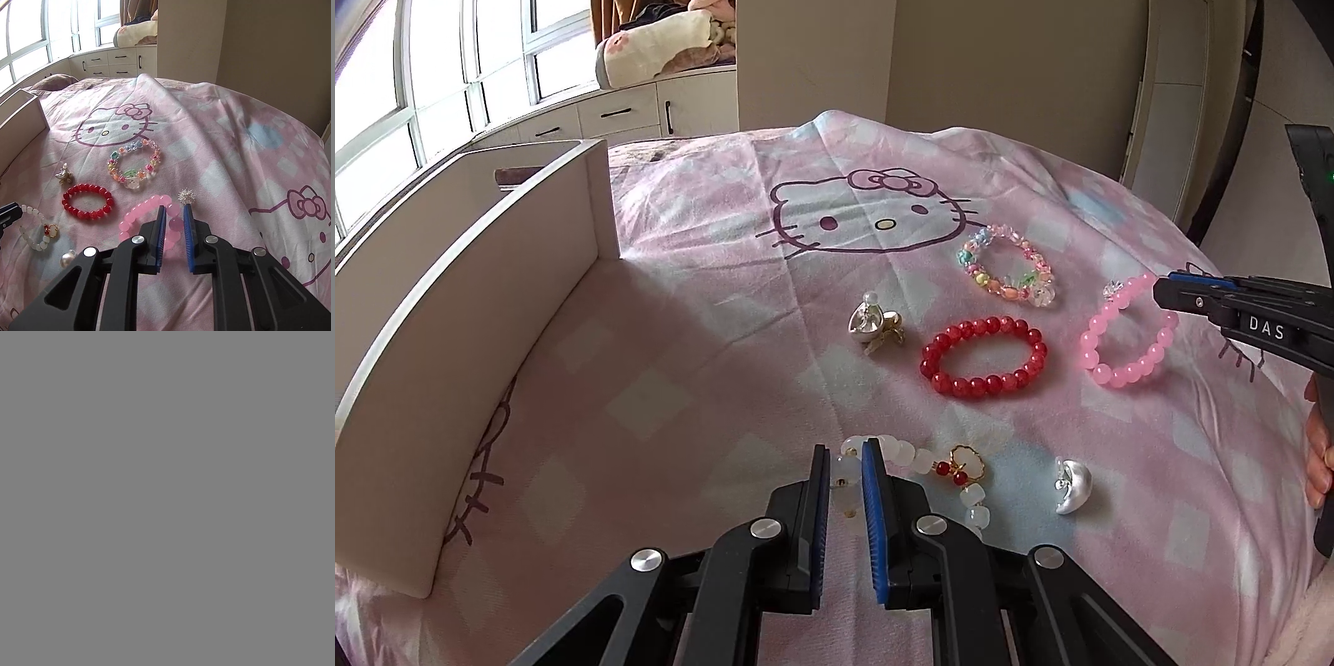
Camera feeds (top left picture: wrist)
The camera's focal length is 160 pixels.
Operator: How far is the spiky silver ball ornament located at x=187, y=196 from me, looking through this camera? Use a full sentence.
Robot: In this image, the depth of the spiky silver ball ornament located at x=187, y=196 is roughly 175 mm.
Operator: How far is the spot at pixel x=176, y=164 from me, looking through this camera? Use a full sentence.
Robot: In this image, the depth of the spot at pixel x=176, y=164 is roughly 208 mm.
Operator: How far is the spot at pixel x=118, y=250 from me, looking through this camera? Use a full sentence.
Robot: In this image, the depth of the spot at pixel x=118, y=250 is roughly 69 mm.
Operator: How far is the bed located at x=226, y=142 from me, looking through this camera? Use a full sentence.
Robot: In this image, the depth of the bed located at x=226, y=142 is roughly 232 mm.
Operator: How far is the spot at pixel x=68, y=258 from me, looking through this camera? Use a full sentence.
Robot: In this image, the depth of the spot at pixel x=68, y=258 is roughly 130 mm.
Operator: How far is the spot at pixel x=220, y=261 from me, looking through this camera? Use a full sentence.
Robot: In this image, the depth of the spot at pixel x=220, y=261 is roughly 59 mm.
